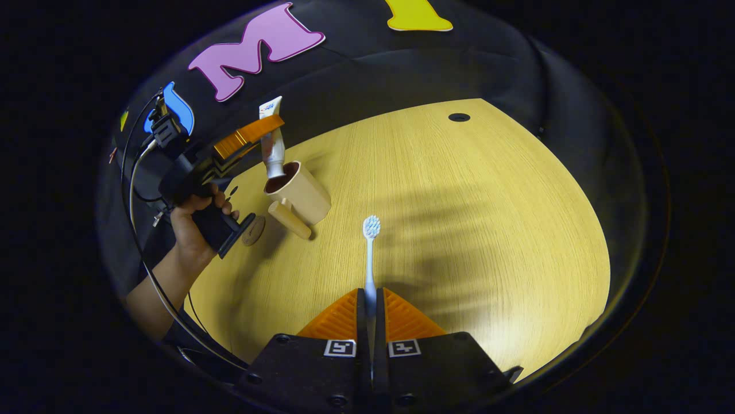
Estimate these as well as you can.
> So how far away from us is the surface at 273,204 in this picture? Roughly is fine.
about 24 centimeters
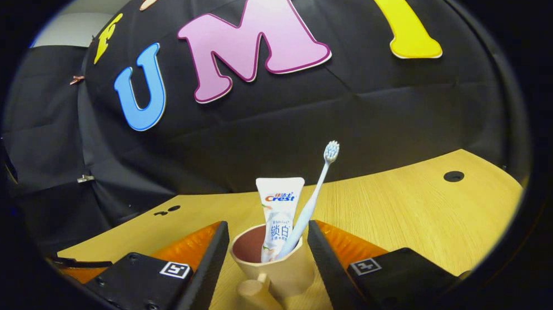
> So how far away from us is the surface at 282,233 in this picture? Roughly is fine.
about 14 centimeters
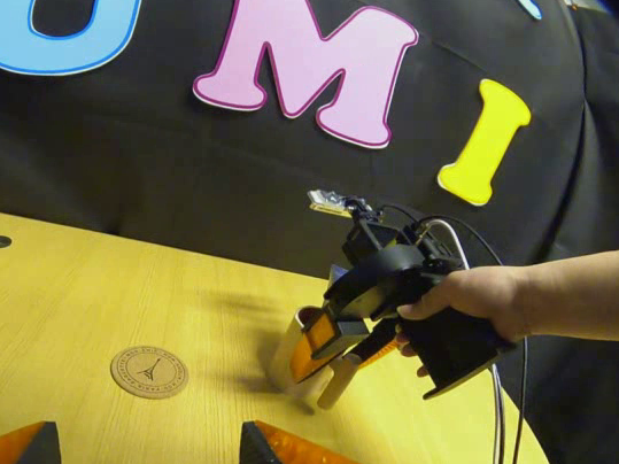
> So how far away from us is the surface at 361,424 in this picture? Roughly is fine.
about 44 centimeters
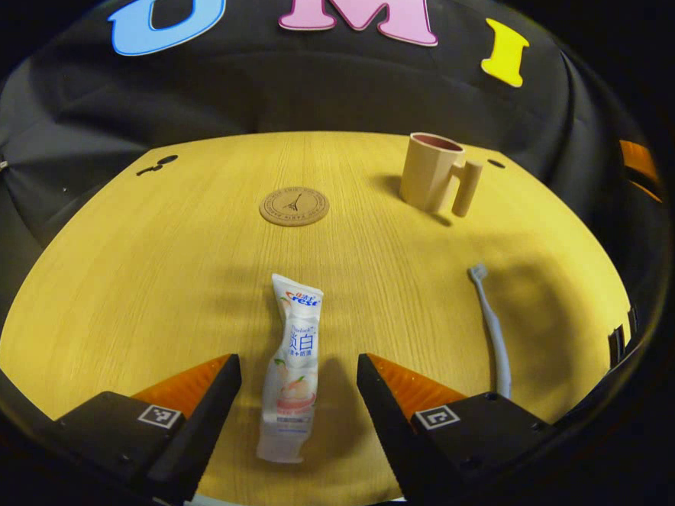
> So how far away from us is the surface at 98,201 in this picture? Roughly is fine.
about 30 centimeters
